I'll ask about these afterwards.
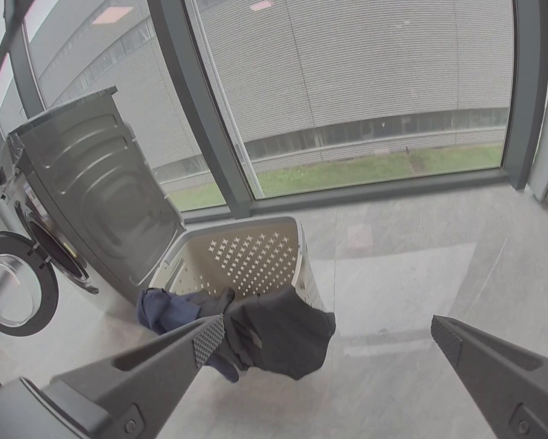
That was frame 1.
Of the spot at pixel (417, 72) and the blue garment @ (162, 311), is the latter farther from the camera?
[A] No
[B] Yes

[A]

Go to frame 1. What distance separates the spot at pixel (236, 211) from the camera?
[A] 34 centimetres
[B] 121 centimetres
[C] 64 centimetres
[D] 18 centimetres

[B]

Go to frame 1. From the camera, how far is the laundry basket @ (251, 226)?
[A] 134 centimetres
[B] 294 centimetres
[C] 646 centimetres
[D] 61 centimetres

[D]

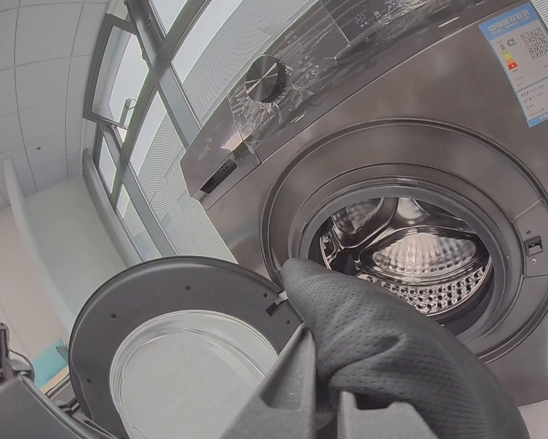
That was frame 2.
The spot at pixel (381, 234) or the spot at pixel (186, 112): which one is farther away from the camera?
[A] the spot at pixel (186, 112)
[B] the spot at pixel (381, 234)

[A]

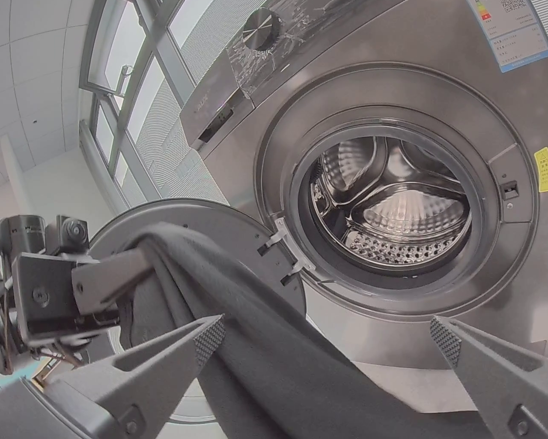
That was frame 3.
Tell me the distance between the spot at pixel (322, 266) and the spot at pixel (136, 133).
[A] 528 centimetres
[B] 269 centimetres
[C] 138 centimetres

[B]

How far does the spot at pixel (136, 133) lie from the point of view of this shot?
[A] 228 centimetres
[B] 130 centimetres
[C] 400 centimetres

[A]

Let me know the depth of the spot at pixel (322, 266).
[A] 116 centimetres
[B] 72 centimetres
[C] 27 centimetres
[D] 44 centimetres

[D]

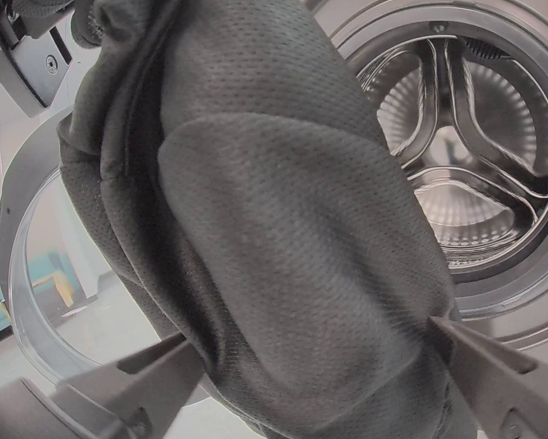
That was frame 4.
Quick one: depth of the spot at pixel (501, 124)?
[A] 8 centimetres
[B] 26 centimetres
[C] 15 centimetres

[B]

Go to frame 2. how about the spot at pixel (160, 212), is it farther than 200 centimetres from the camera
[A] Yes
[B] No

[A]

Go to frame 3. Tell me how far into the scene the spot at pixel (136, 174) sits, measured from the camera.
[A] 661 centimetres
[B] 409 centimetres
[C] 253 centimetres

[C]

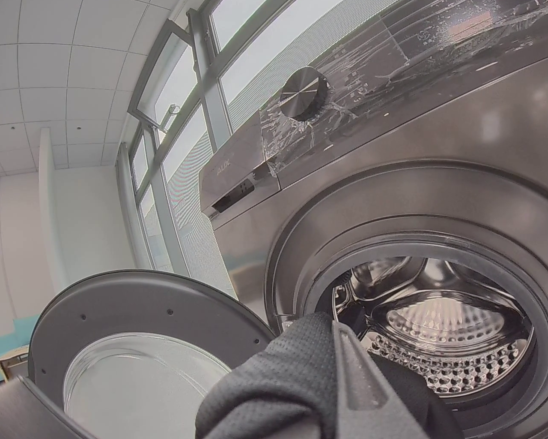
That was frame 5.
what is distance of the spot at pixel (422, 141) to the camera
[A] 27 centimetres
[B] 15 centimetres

[B]

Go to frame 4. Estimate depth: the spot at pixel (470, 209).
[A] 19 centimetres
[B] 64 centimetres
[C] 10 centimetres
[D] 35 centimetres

[D]

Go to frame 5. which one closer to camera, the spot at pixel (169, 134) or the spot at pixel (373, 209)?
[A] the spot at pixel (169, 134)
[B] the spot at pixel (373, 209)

[B]

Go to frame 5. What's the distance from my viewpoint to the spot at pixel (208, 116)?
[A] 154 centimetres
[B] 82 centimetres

[A]

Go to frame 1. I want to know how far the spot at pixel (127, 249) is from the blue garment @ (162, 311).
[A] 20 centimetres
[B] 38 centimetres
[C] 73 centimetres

[B]

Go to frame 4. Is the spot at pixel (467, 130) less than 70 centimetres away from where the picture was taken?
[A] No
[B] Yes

[B]

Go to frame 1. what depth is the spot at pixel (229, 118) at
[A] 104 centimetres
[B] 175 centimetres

[A]

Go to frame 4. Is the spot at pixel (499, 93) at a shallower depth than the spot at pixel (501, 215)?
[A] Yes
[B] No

[A]

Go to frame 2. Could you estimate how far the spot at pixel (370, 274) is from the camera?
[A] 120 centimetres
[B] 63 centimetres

[B]

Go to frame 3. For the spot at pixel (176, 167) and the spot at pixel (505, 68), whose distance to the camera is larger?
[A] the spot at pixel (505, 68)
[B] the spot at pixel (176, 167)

[B]

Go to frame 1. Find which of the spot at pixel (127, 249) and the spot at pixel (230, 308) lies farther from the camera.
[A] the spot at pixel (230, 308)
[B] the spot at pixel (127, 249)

[B]

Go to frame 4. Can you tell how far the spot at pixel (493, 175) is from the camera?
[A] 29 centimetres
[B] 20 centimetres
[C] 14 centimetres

[A]

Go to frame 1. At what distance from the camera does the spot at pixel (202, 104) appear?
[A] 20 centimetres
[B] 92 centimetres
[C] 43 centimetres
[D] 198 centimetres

[B]

